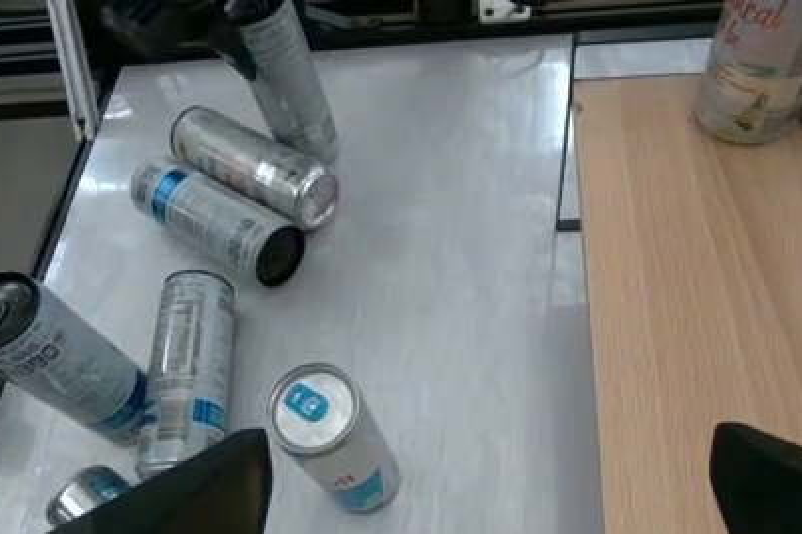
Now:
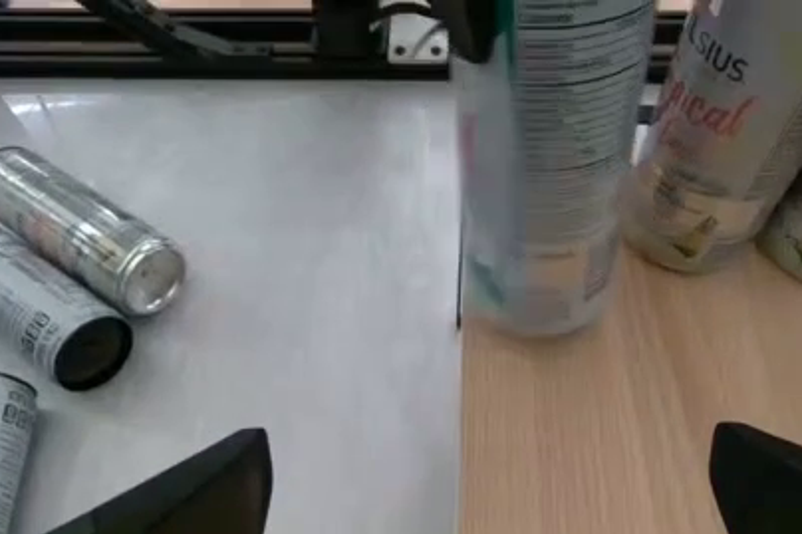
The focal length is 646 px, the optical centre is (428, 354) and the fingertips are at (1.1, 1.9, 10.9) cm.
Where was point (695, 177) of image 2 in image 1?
[750, 64]
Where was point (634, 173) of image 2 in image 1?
[706, 76]
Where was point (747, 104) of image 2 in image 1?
[785, 4]
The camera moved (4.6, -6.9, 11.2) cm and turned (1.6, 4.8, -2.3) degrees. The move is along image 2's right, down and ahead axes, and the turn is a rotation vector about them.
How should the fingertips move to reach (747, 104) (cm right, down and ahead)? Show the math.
Same point in image 1: (785, 4)
Lens distortion: too large to triangulate
Depth: about 19.5 cm
Right of the camera = (x - centre x) * depth / focal length = (747 - 428) * 19.5 / 646 = 9.6 cm
Down from the camera = (y - centre y) * depth / focal length = (104 - 354) * 19.5 / 646 = -7.5 cm
From the fingertips = (right, down, depth) - fingertips = (9.6, -7.5, 19.5) - (1.1, 1.9, 10.9) = (8.5, -9.4, 8.6) cm
Between the fingers? no
